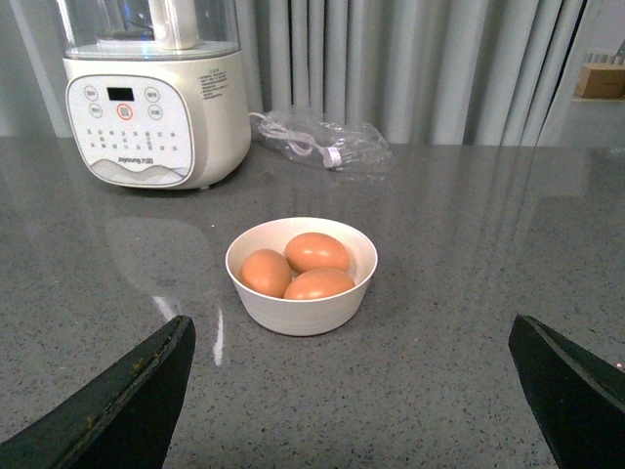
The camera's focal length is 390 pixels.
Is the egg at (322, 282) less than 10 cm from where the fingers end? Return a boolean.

False

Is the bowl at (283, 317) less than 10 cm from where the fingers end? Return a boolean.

False

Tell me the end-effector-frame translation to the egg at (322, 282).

Left by 0.2 cm / down by 9.9 cm / forward by 15.3 cm

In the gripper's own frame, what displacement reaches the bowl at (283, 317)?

Left by 3.0 cm / down by 11.6 cm / forward by 13.5 cm

